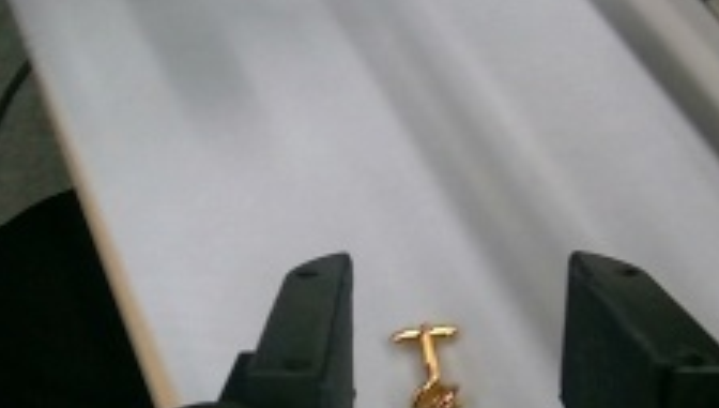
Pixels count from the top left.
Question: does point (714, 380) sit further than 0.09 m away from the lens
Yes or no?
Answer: No

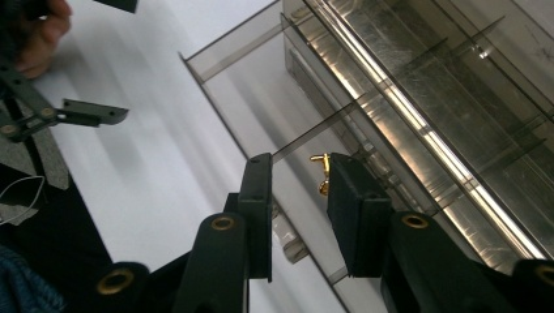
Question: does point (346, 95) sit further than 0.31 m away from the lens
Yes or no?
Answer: No

